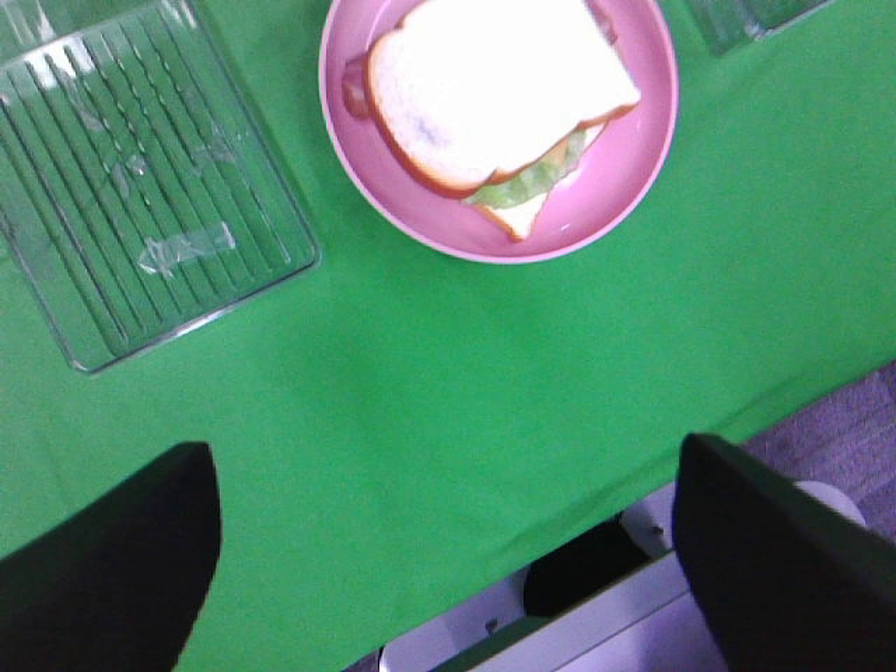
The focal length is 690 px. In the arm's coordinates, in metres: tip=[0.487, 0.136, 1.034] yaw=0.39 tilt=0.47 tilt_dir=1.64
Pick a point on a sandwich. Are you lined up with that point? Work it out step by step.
Sandwich: pixel (486, 94)
Where the gripper would land: (355, 396)
Gap right in the picture ~ 0.065 m
Gap up in the picture ~ 0.168 m
Picture right, in the arm's axes = (cos(yaw), sin(yaw)) = (cos(0.39), sin(0.39)) = (0.925, 0.380)
Picture up, in the arm's axes = (-sin(yaw), cos(yaw)) = (-0.380, 0.925)
Move = gap right * picture right + gap up * picture up = 0.065 * (0.925, 0.380) + 0.168 * (-0.380, 0.925) = (-0.004, 0.180) m
Goal = tip + move = (0.487, 0.136) + (-0.004, 0.180) = (0.483, 0.316) m
Length of the move = sqrt((-0.004)**2 + 0.180**2) = 0.180 m
Lined up (within 0.02 m)? 0.180 >= 0.02, so no
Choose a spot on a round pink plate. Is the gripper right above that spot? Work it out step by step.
Round pink plate: pixel (618, 171)
Where the gripper would land: (355, 396)
Gap right in the picture ~ 0.158 m
Gap up in the picture ~ 0.142 m
Picture right, in the arm's axes = (cos(yaw), sin(yaw)) = (cos(0.39), sin(0.39)) = (0.925, 0.380)
Picture up, in the arm's axes = (-sin(yaw), cos(yaw)) = (-0.380, 0.925)
Move = gap right * picture right + gap up * picture up = 0.158 * (0.925, 0.380) + 0.142 * (-0.380, 0.925) = (0.092, 0.191) m
Goal = tip + move = (0.487, 0.136) + (0.092, 0.191) = (0.579, 0.327) m
Length of the move = sqrt(0.092**2 + 0.191**2) = 0.212 m
Lined up (within 0.02 m)? 0.212 >= 0.02, so no
